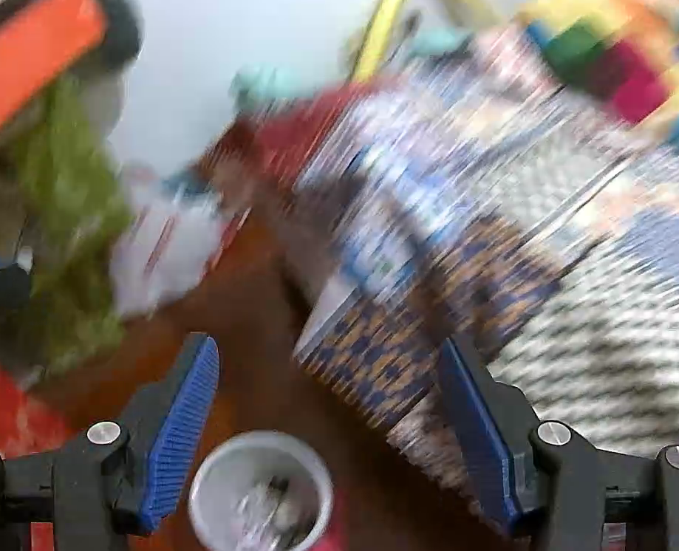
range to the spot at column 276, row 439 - 60 cm
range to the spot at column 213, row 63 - 106 cm
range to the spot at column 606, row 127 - 54 cm
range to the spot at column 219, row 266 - 105 cm
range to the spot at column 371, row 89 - 53 cm
